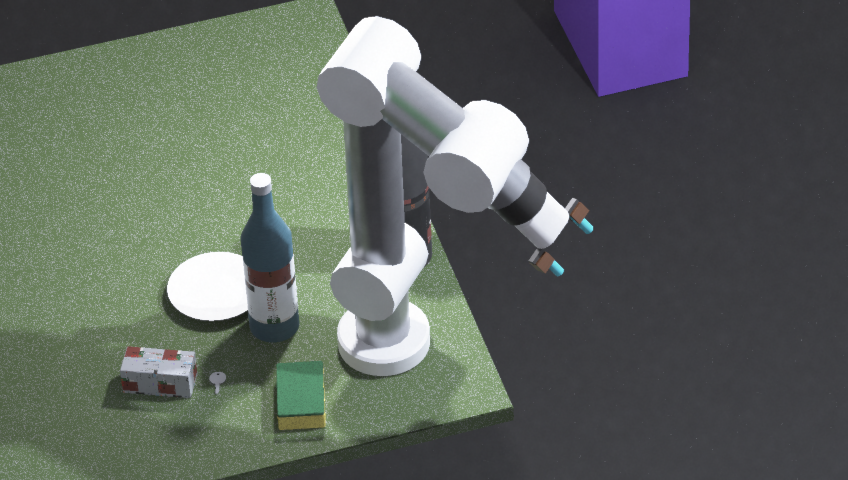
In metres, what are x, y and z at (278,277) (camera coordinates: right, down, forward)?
(-0.216, 0.056, 4.807)

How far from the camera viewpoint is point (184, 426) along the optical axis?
4.78m

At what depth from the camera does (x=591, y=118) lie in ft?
20.45

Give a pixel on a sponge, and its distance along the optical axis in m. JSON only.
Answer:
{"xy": [300, 395], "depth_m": 4.771}

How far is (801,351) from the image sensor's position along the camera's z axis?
5.77 m

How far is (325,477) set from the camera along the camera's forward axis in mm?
5597

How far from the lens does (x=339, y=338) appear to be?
4.85 metres

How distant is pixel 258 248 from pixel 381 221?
219 millimetres

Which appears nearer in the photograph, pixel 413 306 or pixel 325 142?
pixel 413 306

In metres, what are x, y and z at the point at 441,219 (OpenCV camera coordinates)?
(0.033, -0.038, 6.048)

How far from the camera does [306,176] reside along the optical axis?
5.16 m

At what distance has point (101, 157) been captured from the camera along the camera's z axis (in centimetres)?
520.9

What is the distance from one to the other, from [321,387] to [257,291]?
6.98 inches

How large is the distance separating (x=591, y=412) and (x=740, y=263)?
46.1cm

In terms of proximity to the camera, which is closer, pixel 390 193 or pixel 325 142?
pixel 390 193

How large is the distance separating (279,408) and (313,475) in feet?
2.83

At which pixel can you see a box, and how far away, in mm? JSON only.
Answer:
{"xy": [158, 372], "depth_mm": 4795}

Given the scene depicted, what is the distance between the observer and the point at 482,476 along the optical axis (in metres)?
5.59

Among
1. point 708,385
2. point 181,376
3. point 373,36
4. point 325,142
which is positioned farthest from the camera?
point 708,385
